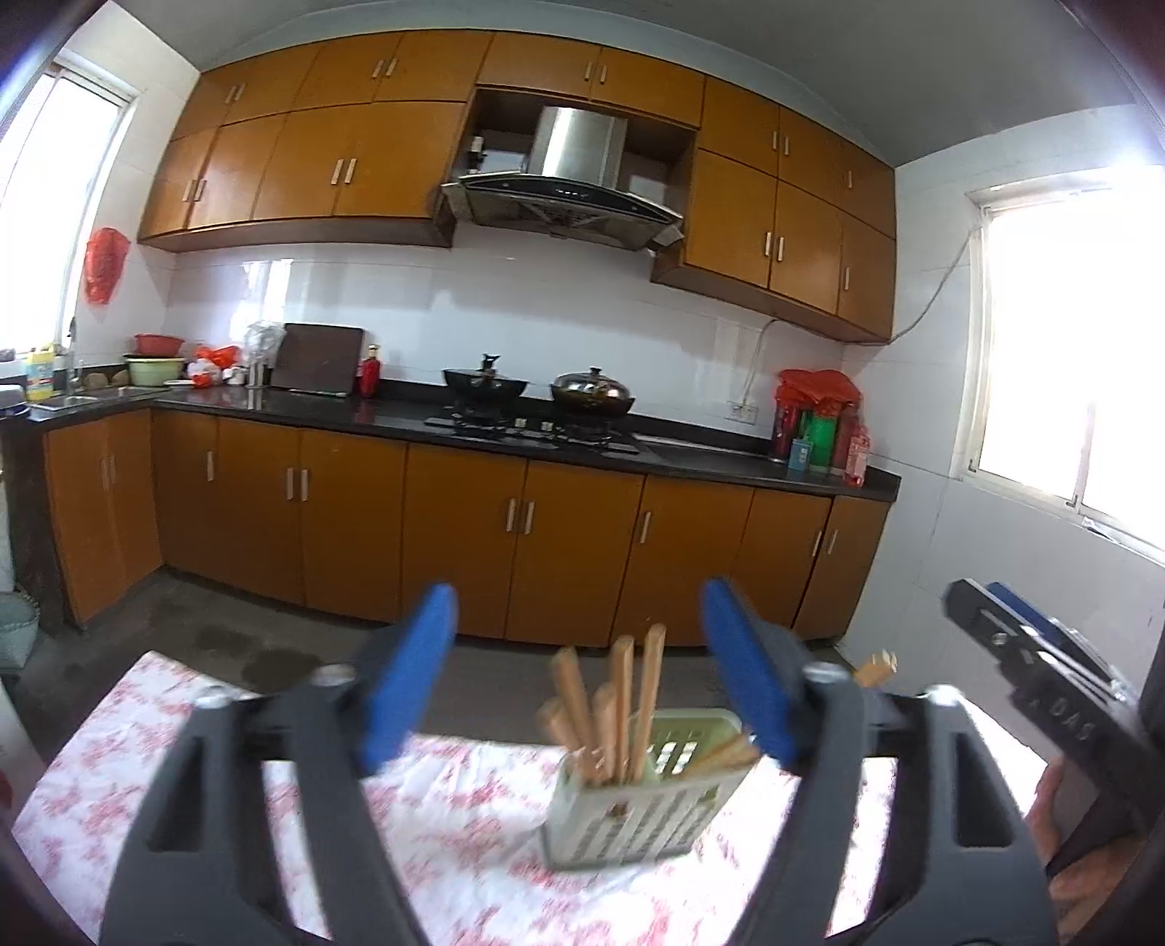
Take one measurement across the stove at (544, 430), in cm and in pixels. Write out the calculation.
Physical size ~ 78.2 cm
Edge pixels: (428, 419), (634, 440)
Apparent size = sqrt((634 - 428)**2 + (440 - 419)**2) = 207 px
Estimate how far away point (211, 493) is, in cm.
121.4
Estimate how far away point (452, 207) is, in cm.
147.6
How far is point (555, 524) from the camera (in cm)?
142.0
